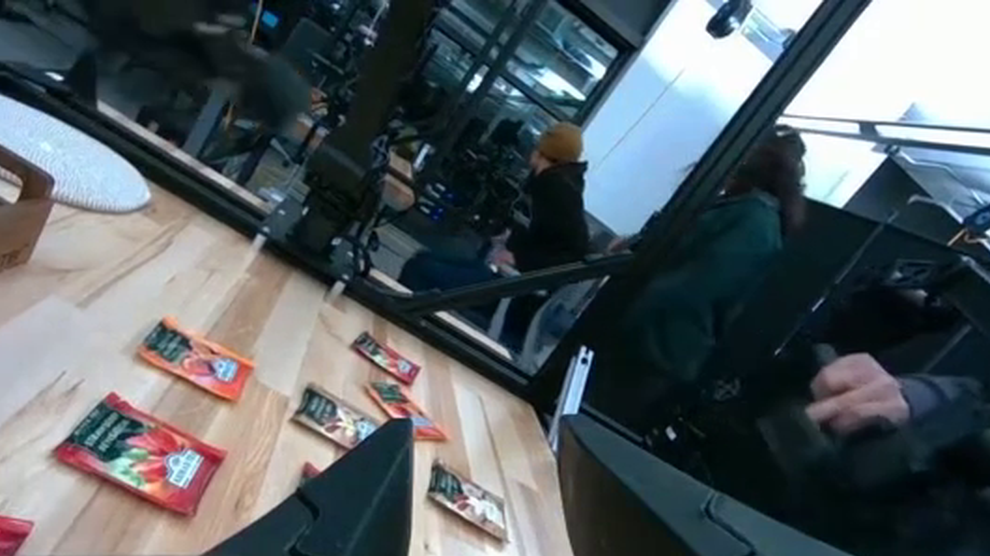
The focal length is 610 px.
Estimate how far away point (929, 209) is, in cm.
288.6
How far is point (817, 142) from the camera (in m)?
3.289
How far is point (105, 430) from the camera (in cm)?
32.9
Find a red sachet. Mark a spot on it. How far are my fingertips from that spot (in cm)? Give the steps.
Where the fingertips would meet: at (491, 448), depth: about 11.0 cm
Red sachet: at (122, 444), depth: about 32.6 cm
Ahead = object depth - fingertip depth = 32.6 - 11.0 = 21.6 cm
Right of the fingertips: about -18.0 cm
Down from the fingertips: about 3.7 cm
Total distance = sqrt(ahead^2 + right^2 + down^2) = sqrt(21.6^2 + (-18.0)^2 + 3.7^2) = 28.4 cm
